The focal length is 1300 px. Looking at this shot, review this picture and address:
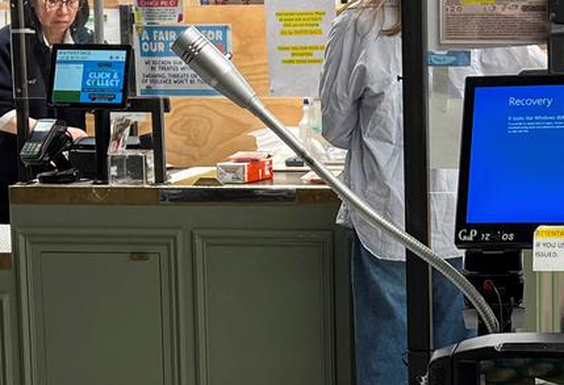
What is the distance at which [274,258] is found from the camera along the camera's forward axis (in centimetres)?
432

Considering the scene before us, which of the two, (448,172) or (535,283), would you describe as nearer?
(448,172)

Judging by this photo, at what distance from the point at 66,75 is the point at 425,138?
244cm

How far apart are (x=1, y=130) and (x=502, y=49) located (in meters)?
3.60

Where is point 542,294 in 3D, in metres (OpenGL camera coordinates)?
(0.56, -0.22, -2.85)

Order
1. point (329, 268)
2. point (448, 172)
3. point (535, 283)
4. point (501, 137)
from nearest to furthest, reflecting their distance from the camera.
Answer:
point (501, 137) → point (448, 172) → point (535, 283) → point (329, 268)

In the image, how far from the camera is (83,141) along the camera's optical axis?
463 cm

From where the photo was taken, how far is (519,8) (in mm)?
2244

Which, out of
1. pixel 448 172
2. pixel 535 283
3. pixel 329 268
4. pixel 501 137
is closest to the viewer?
pixel 501 137

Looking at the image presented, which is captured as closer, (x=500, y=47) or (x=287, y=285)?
(x=500, y=47)

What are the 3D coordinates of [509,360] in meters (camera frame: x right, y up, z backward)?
(0.33, -0.24, -1.91)

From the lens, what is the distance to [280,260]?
4310 millimetres

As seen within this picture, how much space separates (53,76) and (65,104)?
11 cm

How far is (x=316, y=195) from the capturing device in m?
4.22

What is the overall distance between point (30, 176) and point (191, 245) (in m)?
0.69

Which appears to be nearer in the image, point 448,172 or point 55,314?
point 448,172

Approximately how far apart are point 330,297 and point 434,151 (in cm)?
197

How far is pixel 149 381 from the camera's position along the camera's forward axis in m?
4.46

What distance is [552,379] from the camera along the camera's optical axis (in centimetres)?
191

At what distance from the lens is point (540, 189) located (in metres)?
2.00

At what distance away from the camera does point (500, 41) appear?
7.43 ft

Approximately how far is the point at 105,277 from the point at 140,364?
12.5 inches

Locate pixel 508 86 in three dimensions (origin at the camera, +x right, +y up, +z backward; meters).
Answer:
(0.35, 0.17, -2.03)
